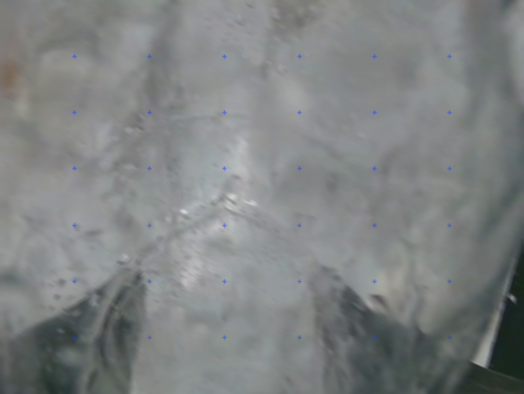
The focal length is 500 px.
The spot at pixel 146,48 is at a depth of 346 mm.
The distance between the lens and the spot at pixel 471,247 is 311 mm.
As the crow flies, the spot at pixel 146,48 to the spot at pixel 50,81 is 71 mm.
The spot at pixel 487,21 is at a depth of 375 mm.
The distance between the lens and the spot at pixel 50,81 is 344 mm.
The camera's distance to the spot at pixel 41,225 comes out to 307 mm.
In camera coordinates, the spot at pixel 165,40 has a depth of 347 mm.
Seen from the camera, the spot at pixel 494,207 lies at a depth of 322 mm.
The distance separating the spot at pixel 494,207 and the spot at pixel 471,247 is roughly 33 mm.
